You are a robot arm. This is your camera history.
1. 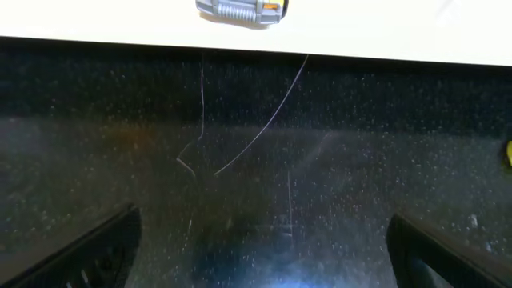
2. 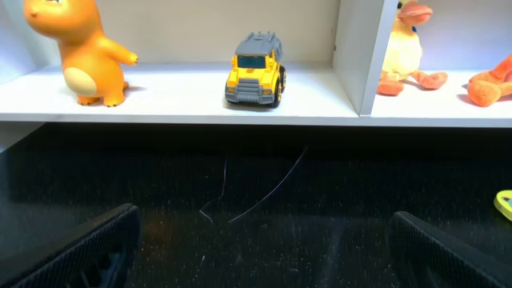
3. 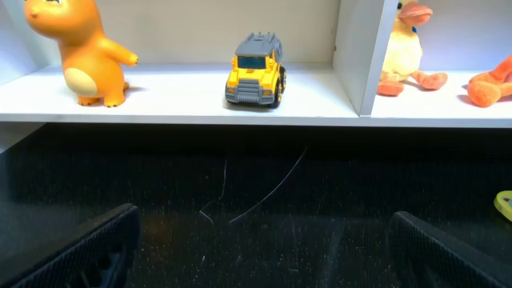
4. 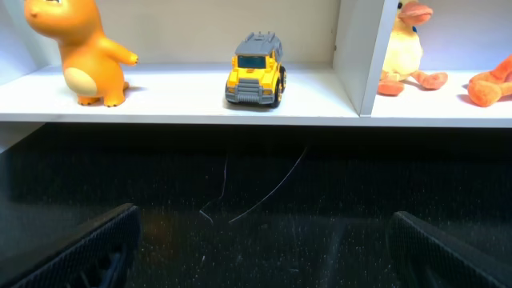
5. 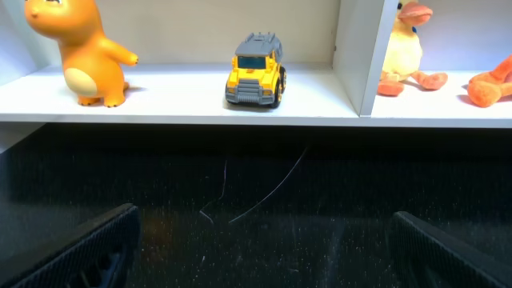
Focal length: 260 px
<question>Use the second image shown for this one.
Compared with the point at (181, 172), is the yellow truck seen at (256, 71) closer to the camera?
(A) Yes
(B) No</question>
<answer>(A) Yes</answer>
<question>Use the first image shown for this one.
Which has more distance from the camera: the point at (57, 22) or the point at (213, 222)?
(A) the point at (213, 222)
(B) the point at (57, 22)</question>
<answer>(A) the point at (213, 222)</answer>
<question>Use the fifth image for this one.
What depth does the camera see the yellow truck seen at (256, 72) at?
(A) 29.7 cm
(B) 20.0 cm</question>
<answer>(A) 29.7 cm</answer>
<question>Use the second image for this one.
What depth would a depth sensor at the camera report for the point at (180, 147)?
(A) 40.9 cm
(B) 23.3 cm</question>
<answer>(A) 40.9 cm</answer>
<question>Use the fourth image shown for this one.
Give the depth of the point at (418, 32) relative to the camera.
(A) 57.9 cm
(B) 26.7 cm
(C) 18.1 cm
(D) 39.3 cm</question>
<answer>(D) 39.3 cm</answer>
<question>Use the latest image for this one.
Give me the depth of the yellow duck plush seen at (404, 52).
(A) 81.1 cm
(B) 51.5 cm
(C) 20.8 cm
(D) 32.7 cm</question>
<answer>(D) 32.7 cm</answer>
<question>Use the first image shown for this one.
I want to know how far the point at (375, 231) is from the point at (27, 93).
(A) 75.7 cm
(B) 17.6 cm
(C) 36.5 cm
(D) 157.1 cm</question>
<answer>(C) 36.5 cm</answer>
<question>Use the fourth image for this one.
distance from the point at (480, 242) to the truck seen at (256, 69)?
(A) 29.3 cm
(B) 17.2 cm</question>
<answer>(A) 29.3 cm</answer>
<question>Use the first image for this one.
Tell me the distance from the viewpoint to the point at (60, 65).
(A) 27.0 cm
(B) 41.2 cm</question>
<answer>(A) 27.0 cm</answer>
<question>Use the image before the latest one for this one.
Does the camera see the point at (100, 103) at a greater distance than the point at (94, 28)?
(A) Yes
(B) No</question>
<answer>(A) Yes</answer>
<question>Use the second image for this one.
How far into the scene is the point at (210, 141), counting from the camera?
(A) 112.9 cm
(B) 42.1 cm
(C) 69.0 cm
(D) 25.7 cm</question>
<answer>(B) 42.1 cm</answer>
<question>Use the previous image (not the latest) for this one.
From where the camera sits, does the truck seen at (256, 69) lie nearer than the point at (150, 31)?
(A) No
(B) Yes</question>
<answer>(B) Yes</answer>
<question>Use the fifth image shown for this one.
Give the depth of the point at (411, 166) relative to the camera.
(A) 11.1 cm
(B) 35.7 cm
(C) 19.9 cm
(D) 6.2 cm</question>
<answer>(B) 35.7 cm</answer>
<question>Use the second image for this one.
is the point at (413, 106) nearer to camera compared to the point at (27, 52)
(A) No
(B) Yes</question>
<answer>(B) Yes</answer>
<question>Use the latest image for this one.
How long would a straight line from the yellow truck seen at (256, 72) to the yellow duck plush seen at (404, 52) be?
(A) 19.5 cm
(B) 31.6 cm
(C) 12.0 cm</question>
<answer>(A) 19.5 cm</answer>
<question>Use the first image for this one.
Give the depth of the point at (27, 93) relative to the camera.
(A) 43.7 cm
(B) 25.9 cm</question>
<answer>(B) 25.9 cm</answer>
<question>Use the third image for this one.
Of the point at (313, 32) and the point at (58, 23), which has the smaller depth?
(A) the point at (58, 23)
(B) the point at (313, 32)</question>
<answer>(A) the point at (58, 23)</answer>
